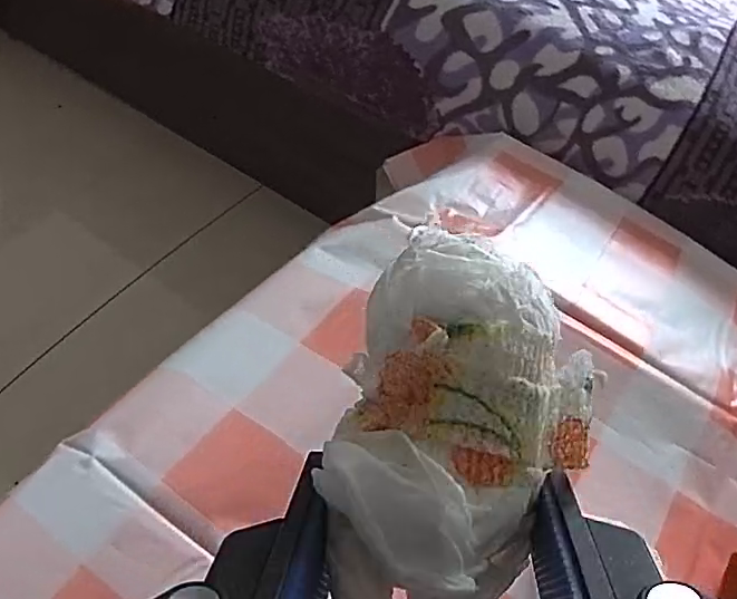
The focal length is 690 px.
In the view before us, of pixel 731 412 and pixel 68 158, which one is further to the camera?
pixel 68 158

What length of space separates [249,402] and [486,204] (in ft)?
0.787

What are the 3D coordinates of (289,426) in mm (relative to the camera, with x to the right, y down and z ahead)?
(-40, 64, 342)

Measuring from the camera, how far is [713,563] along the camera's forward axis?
12.96 inches

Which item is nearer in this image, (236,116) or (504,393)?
(504,393)

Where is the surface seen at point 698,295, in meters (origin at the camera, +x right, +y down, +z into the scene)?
(0.247, -0.004, 0.474)

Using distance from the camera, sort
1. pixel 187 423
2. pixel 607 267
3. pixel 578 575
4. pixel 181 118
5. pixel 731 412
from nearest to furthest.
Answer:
pixel 578 575 < pixel 187 423 < pixel 731 412 < pixel 607 267 < pixel 181 118

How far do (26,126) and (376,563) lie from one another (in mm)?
947

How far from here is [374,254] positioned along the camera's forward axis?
43.6 centimetres

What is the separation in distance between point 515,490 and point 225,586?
0.168 ft

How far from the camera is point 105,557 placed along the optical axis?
278 millimetres

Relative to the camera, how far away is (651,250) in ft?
1.647

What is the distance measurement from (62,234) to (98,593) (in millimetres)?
574

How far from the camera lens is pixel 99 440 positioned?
0.316 metres

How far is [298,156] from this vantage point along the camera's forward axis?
2.542 feet

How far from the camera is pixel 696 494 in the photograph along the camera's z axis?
35.7cm

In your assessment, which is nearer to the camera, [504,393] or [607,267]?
[504,393]

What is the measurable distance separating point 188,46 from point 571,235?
0.531 m

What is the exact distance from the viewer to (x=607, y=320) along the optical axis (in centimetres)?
42.7

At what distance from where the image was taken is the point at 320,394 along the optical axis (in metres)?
0.359

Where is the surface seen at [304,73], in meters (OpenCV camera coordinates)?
(-0.068, -0.233, 0.682)

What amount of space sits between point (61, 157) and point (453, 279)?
852 millimetres

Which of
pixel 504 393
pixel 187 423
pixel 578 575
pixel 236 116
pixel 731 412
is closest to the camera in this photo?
pixel 578 575
